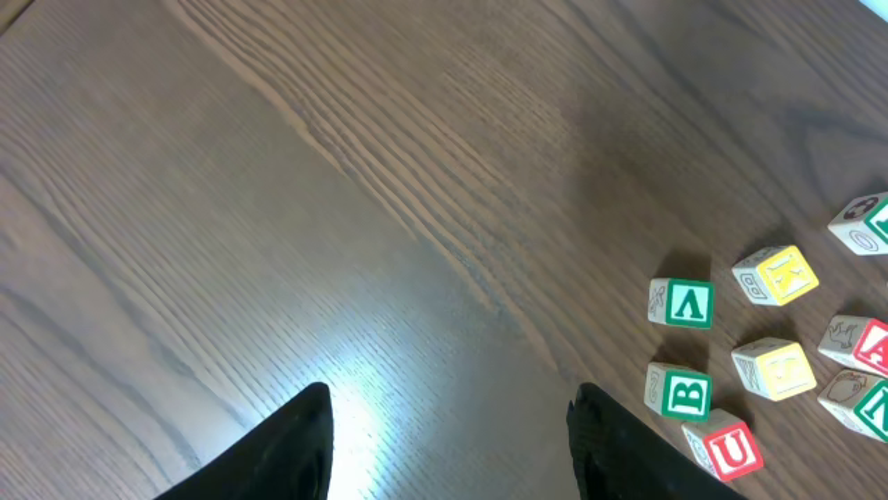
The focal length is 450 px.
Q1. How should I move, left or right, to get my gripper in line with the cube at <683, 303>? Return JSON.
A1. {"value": "right"}

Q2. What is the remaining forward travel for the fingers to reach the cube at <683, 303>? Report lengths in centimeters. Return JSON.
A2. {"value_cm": 18}

